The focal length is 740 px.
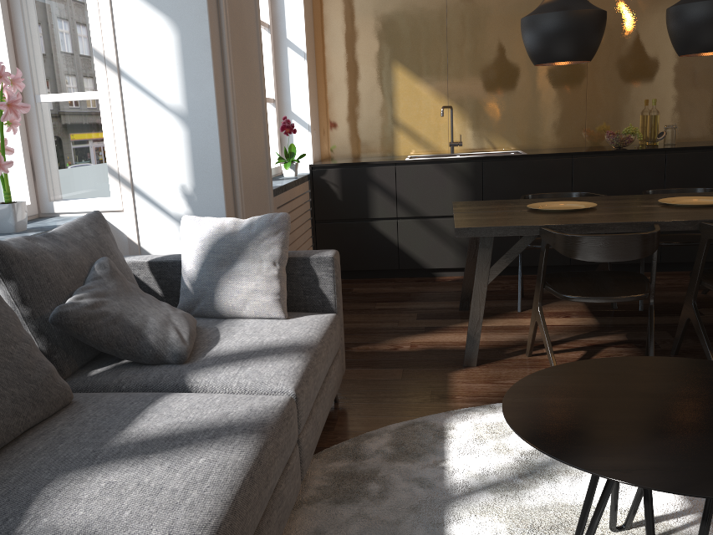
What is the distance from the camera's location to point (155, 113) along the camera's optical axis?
3.45 meters

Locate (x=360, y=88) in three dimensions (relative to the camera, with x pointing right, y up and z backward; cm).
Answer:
(3, 146, -611)

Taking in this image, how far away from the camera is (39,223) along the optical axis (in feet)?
11.0

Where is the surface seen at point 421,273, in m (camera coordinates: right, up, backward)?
(0.50, -0.05, -5.67)

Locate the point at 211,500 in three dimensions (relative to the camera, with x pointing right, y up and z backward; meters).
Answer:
(-0.31, -0.50, -1.55)

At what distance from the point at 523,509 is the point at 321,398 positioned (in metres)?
0.79

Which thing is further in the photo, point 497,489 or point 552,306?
point 552,306

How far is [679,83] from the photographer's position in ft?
19.1

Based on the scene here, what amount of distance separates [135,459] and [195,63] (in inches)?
85.7

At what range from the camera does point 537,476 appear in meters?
2.44

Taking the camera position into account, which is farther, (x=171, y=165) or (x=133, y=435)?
(x=171, y=165)

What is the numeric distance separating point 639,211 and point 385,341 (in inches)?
57.1

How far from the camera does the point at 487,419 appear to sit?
2917 millimetres

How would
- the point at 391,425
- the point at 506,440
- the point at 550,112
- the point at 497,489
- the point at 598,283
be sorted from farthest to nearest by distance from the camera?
the point at 550,112, the point at 598,283, the point at 391,425, the point at 506,440, the point at 497,489

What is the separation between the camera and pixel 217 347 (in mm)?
2572

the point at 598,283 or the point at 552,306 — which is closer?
the point at 598,283

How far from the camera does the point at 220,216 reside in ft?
11.5

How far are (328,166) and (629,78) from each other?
2.44 meters

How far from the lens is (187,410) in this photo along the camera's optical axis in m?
2.01

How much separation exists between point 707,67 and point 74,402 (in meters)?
5.42

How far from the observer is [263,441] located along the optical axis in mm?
1871

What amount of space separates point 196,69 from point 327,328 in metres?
1.38

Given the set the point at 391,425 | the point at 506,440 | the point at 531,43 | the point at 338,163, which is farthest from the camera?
the point at 338,163
